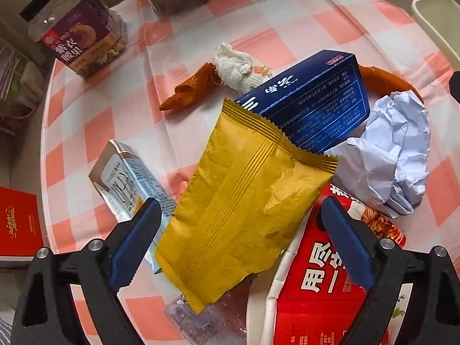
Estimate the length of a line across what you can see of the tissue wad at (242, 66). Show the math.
Actual size ≈ 3.6 cm
Edges: (230, 88), (249, 54)
Apparent size = √((249 - 230)² + (88 - 54)²) = 39 px
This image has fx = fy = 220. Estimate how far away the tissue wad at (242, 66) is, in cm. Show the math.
Distance = focal length · actual size / apparent size = 220 · 3.6 / 39 = 20.3 cm
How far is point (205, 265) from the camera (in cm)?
10.8
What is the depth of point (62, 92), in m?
0.27
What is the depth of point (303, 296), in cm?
9.8
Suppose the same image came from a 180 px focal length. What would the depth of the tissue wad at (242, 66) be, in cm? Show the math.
Distance = focal length · actual size / apparent size = 180 · 3.6 / 39 = 16.6 cm
